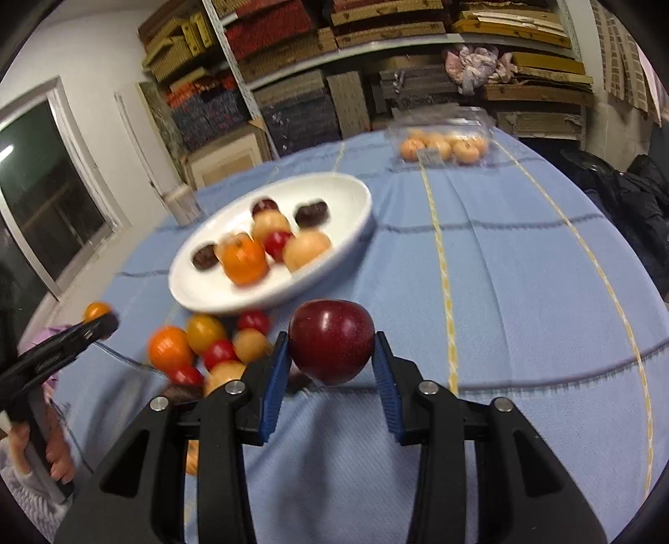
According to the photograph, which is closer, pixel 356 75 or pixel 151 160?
pixel 356 75

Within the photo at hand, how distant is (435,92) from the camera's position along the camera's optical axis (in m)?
0.94

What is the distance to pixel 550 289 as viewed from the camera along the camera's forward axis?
14.7 cm

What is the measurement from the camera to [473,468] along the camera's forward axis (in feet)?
0.31

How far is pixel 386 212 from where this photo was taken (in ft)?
0.94

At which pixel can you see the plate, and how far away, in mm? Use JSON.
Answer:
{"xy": [335, 188], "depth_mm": 325}

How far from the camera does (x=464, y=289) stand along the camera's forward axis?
7.16 inches

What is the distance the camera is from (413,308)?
7.34 inches

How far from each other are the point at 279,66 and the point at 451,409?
4.762 ft

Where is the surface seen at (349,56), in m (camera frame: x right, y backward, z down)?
(0.095, -0.926, -1.086)

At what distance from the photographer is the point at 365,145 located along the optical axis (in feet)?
1.65

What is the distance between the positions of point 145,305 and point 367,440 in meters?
0.37

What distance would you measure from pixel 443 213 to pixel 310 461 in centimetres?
26.2

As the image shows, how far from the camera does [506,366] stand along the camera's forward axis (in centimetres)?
12.8

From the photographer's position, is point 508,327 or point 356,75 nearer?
point 508,327

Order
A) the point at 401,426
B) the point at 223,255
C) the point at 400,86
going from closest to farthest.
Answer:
the point at 401,426
the point at 223,255
the point at 400,86

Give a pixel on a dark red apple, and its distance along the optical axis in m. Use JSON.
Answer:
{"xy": [333, 341], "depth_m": 0.099}

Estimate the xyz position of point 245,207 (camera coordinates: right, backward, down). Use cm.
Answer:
(-13.3, -37.7, -10.6)

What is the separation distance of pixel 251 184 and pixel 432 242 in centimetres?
45.7
